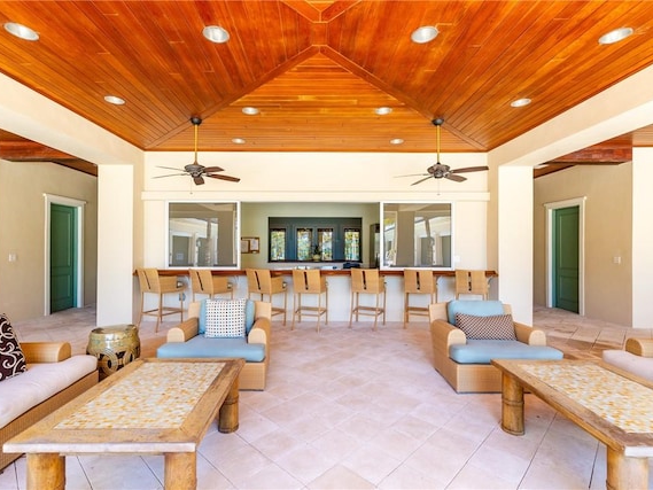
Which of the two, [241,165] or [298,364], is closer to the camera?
[298,364]

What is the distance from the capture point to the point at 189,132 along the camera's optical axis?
4933mm

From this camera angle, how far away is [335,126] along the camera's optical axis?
4.75 metres

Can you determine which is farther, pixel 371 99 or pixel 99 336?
pixel 371 99

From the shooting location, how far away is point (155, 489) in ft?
5.65

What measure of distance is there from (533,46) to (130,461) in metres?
4.25

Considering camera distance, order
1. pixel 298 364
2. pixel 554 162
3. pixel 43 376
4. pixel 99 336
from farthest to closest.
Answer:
pixel 554 162, pixel 298 364, pixel 99 336, pixel 43 376

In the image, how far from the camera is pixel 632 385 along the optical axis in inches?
83.1

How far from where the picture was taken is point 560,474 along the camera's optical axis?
193cm

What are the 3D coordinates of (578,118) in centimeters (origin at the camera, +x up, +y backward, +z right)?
(140, -376, 280)

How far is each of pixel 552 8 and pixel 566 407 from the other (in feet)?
8.66

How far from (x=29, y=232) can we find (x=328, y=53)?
231 inches

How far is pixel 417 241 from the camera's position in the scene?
5931 millimetres

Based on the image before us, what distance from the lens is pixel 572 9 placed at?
240cm

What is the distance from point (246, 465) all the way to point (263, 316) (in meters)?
1.69

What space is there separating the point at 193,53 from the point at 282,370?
3.16 meters

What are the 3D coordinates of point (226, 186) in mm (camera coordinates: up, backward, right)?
(1038, -5769, -1779)

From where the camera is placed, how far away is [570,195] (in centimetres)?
654

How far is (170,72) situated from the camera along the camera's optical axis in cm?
323

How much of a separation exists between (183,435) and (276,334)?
3.42m

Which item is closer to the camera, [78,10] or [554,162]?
[78,10]

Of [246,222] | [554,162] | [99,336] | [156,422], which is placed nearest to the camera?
[156,422]

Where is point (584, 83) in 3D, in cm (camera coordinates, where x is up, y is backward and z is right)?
(161, -336, 255)
